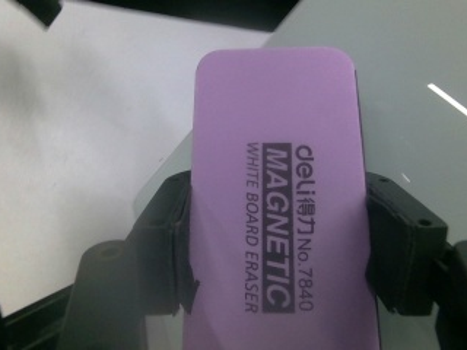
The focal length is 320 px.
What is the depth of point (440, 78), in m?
0.120
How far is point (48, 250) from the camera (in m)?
0.172
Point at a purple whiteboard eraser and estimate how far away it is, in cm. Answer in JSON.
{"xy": [279, 229], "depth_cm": 7.7}
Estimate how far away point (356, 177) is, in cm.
8.0
